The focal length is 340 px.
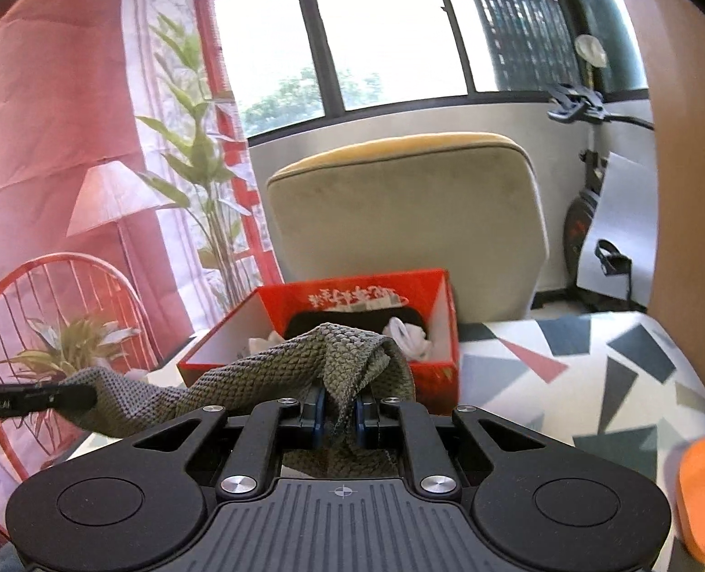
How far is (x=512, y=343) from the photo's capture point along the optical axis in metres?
0.489

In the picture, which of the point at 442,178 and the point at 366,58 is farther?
the point at 366,58

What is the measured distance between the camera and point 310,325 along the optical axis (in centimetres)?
52.5

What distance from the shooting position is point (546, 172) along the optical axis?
4.802 feet

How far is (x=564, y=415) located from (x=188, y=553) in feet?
1.370

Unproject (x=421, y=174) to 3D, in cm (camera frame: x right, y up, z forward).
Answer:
(9.1, 14.7, 42.5)

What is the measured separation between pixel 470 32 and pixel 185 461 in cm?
206.6

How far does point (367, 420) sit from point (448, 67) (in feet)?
6.285

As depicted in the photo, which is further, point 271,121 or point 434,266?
point 271,121

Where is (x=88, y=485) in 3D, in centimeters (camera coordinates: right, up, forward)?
(-5.2, -3.8, 4.2)

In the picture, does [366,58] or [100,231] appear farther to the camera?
[366,58]

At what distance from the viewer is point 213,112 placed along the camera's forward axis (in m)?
0.797

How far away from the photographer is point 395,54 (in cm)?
151.1

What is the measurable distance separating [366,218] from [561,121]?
3.093 feet

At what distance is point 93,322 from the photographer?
495 millimetres

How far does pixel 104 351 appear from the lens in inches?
20.17

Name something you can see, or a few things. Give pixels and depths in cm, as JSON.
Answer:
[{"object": "table", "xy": [606, 374], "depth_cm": 36.0}]

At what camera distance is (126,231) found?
0.573 meters
